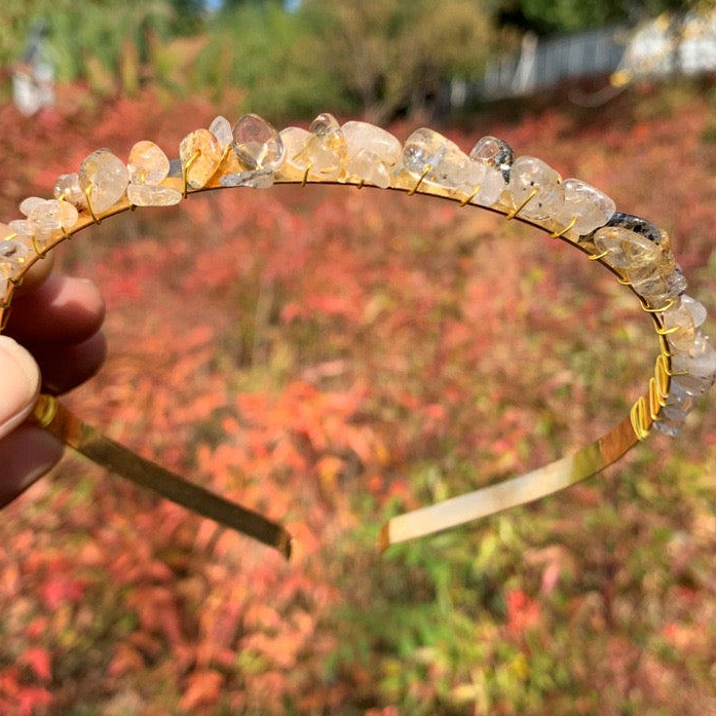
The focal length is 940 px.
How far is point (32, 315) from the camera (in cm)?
23.5
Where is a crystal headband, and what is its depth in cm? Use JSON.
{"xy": [372, 171], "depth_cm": 16.9}
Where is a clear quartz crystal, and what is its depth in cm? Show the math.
Pixel: (436, 159)
Opposite edges: (406, 141), (466, 180)
Apparent size = sqrt((466 - 406)^2 + (180 - 141)^2) = 72 px
True size ≈ 1.3 cm
Distance = focal length * true size / apparent size = 940 * 1.3 / 72 = 17.0 cm
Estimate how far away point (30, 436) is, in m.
0.236
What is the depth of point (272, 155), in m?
0.165
